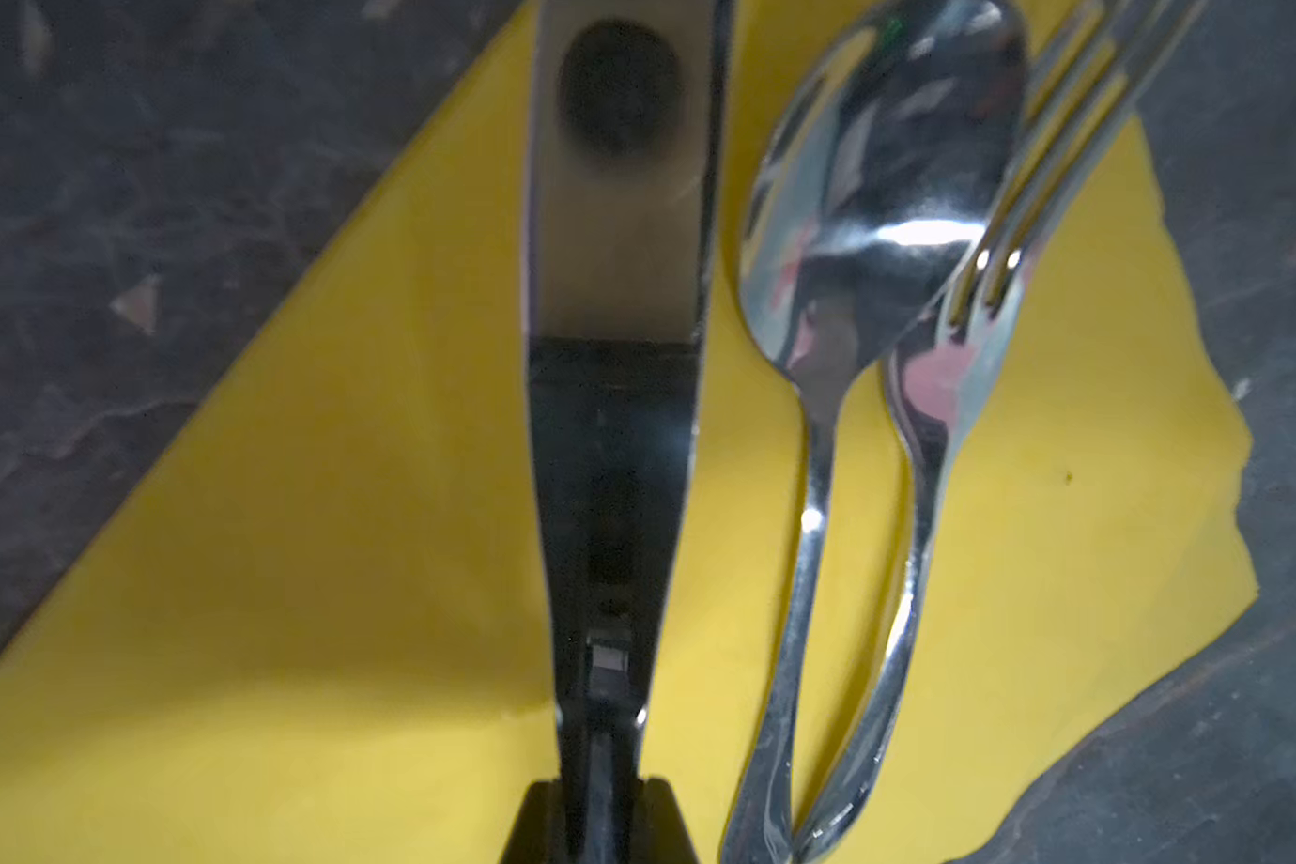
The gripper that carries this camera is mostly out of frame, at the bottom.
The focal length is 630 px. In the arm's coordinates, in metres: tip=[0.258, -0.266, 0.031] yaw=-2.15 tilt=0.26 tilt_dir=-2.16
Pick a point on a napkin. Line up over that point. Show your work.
Napkin: at (231, 770)
Going straight down, the gripper lands at: (590, 824)
Gap right in the picture: about -0.052 m
Gap up in the picture: about 0.002 m
Picture right, in the arm's axes = (cos(yaw), sin(yaw)) = (cos(-2.15), sin(-2.15)) = (-0.547, -0.837)
Picture up, in the arm's axes = (-sin(yaw), cos(yaw)) = (0.837, -0.547)
Move = gap right * picture right + gap up * picture up = -0.052 * (-0.547, -0.837) + 0.002 * (0.837, -0.547) = (0.030, 0.042) m
New position = tip + move = (0.258, -0.266) + (0.030, 0.042) = (0.288, -0.224) m
Length of the move = sqrt(0.030^2 + 0.042^2) = 0.052 m
Lined up before moving (within 0.02 m)? 0.052 >= 0.02, so no
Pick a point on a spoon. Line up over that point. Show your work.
Spoon: at (895, 136)
Going straight down, the gripper lands at: (590, 824)
Gap right in the picture: about 0.035 m
Gap up in the picture: about 0.087 m
Picture right, in the arm's axes = (cos(yaw), sin(yaw)) = (cos(-2.15), sin(-2.15)) = (-0.547, -0.837)
Picture up, in the arm's axes = (-sin(yaw), cos(yaw)) = (0.837, -0.547)
Move = gap right * picture right + gap up * picture up = 0.035 * (-0.547, -0.837) + 0.087 * (0.837, -0.547) = (0.054, -0.077) m
New position = tip + move = (0.258, -0.266) + (0.054, -0.077) = (0.312, -0.343) m
Length of the move = sqrt(0.054^2 + (-0.077)^2) = 0.094 m
Lined up before moving (within 0.02 m)? 0.094 >= 0.02, so no
